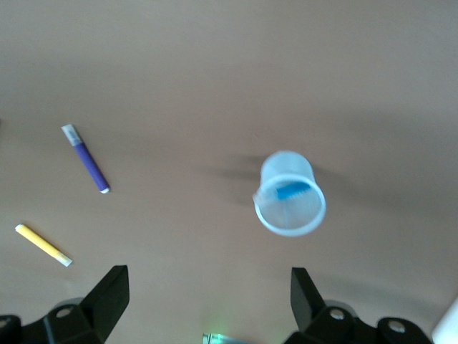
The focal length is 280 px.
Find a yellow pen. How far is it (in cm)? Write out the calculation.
Location: (23, 229)
Endpoints: (17, 225), (69, 263)
Size in pixels = √((69 − 17)² + (263 − 225)²) = 64 px
Actual size ≈ 13.1 cm
Distance = focal length × actual size / size in pixels = 280 × 13.1 / 64 = 57.3 cm
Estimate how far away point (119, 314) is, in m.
0.137
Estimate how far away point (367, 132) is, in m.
0.400
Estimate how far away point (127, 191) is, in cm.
50.6
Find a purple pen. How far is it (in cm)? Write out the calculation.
Location: (69, 129)
Endpoints: (66, 125), (107, 192)
Size in pixels = √((107 − 66)² + (192 − 125)²) = 79 px
Actual size ≈ 13.2 cm
Distance = focal length × actual size / size in pixels = 280 × 13.2 / 79 = 46.8 cm
